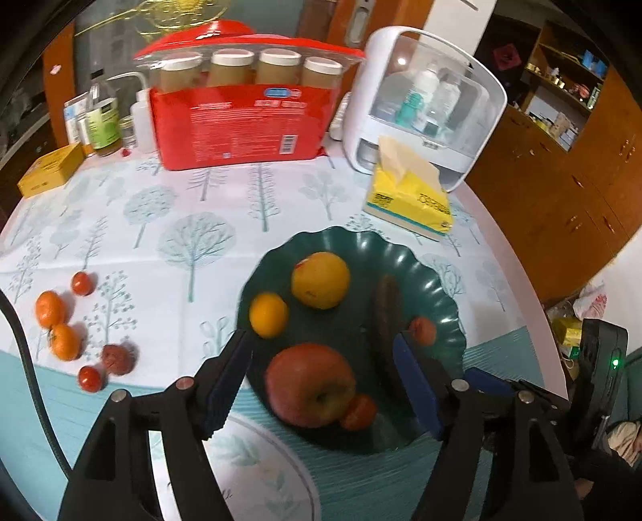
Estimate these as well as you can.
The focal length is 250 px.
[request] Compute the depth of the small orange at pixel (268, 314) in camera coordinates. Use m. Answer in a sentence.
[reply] The camera is separated from the small orange at pixel (268, 314) by 0.200 meters.
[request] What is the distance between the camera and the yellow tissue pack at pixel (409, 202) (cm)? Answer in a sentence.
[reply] In this image, the depth of the yellow tissue pack at pixel (409, 202) is roughly 32.8 centimeters.
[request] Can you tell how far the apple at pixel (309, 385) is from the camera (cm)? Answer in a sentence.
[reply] Looking through the camera, the apple at pixel (309, 385) is about 15.0 centimeters away.
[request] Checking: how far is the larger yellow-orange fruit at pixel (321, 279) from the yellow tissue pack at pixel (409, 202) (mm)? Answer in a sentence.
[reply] Between the larger yellow-orange fruit at pixel (321, 279) and the yellow tissue pack at pixel (409, 202), the distance is 196 millimeters.
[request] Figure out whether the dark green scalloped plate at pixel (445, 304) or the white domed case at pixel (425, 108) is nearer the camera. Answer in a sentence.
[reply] When the white domed case at pixel (425, 108) and the dark green scalloped plate at pixel (445, 304) are compared by distance to the camera, the closer is the dark green scalloped plate.
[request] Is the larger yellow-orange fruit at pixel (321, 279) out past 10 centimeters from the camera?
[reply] yes
